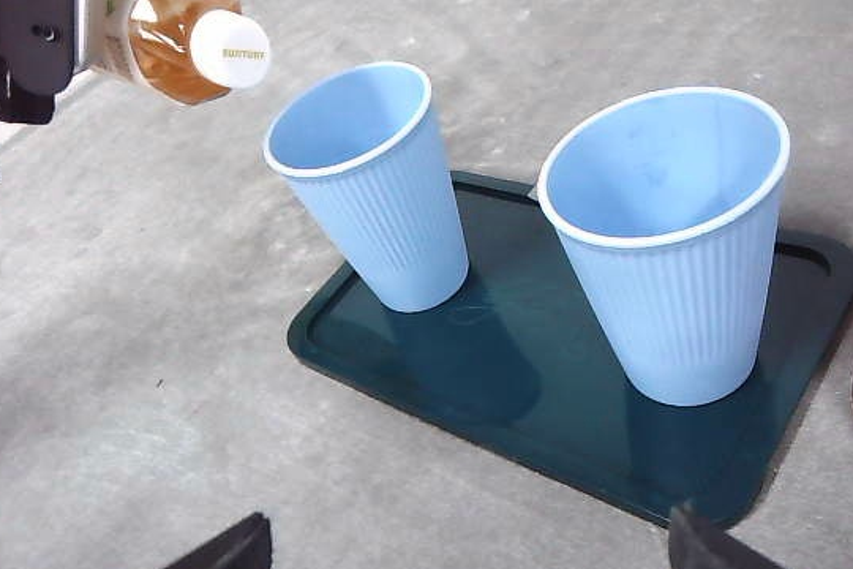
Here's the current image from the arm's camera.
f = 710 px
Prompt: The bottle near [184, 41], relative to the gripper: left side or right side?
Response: left

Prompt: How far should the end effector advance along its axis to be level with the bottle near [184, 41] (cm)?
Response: 21.3 centimetres

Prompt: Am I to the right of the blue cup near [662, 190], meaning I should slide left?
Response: no

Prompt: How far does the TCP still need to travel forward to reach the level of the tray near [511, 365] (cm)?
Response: 22.0 centimetres

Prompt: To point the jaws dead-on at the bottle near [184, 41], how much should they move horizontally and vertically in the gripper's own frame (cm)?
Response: left: 11.6 centimetres; up: 8.8 centimetres

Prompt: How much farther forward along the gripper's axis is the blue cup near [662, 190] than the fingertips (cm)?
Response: 18.8 centimetres

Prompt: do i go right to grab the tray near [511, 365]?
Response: yes

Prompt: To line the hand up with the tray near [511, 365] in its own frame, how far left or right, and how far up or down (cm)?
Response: right: 2.0 centimetres; down: 5.5 centimetres

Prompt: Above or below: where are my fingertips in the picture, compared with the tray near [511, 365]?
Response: below

